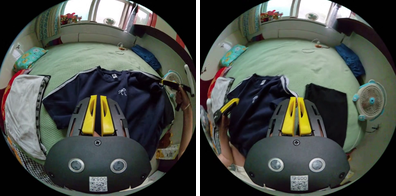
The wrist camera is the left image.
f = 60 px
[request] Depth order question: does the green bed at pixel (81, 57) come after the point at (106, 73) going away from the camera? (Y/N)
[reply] Y.
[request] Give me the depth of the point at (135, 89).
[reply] 27.8 cm.
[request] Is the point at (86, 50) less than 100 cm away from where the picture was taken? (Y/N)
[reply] Y.
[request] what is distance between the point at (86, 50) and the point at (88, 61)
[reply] 33.4 cm.
